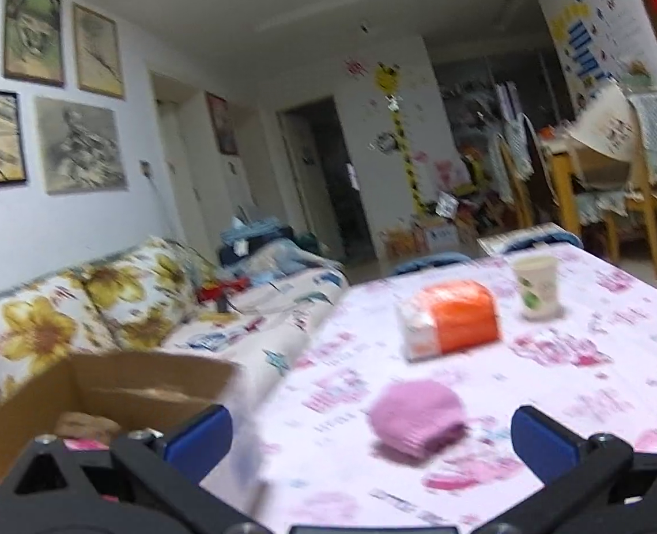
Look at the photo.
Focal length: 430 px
Query: Find the distance between the paper cup located at (x=536, y=288) and the cardboard box located at (x=106, y=394). A rough figure will do.
Result: The 3D distance between the paper cup located at (x=536, y=288) and the cardboard box located at (x=106, y=394) comes to 51 centimeters.
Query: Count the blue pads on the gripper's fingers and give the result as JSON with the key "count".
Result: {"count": 2}
Query: How much distance separates the camera from the paper cup located at (x=536, y=288)? A rough figure will do.
Result: The scene depth at the paper cup located at (x=536, y=288) is 51 centimeters.
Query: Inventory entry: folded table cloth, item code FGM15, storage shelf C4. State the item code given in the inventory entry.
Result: FGM15
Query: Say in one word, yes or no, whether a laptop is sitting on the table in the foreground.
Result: No
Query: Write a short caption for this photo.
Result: Gripper facing a cluttered living room
